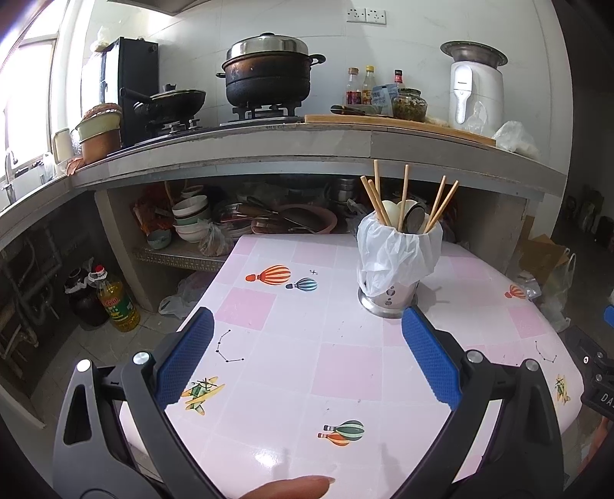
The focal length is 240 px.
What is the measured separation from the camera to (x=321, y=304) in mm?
429

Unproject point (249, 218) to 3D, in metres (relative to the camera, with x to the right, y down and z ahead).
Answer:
(-0.198, -0.087, 0.771)

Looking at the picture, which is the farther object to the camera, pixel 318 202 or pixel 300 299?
pixel 318 202

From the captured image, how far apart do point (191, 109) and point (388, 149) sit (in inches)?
29.19

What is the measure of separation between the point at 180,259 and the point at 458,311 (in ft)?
2.880

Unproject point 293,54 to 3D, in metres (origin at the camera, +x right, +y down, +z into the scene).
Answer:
(-0.043, -0.532, 0.504)

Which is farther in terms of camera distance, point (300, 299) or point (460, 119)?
point (460, 119)

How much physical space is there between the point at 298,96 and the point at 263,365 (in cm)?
70.4

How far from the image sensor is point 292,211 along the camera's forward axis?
31.57 inches

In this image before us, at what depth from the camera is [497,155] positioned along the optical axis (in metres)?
0.375

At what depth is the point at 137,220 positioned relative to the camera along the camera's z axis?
846 millimetres

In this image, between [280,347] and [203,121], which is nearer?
[280,347]

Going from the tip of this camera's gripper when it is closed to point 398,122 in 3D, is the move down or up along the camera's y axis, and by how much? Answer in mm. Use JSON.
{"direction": "up", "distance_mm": 280}

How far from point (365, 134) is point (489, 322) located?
45.2cm

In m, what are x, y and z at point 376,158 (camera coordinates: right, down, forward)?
(0.136, -0.173, 0.440)

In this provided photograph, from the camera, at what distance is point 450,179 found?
0.467m

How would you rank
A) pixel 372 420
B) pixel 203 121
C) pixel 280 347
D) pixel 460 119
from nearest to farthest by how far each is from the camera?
pixel 372 420
pixel 280 347
pixel 460 119
pixel 203 121

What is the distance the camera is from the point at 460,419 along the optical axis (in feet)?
0.135

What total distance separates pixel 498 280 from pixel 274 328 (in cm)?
54.3

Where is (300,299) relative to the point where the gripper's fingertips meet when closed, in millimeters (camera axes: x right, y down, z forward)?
(-15, 71, 310)

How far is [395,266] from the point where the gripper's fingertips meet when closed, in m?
0.229

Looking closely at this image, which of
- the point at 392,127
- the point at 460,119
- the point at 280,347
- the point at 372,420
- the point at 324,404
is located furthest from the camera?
the point at 460,119

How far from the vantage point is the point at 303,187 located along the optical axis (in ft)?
3.075

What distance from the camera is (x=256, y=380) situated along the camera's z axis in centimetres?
29.0

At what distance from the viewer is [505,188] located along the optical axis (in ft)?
1.451

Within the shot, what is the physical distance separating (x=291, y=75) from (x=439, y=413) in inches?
32.03

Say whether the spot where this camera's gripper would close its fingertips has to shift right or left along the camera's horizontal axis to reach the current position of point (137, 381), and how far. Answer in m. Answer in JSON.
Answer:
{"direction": "left", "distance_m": 0.056}
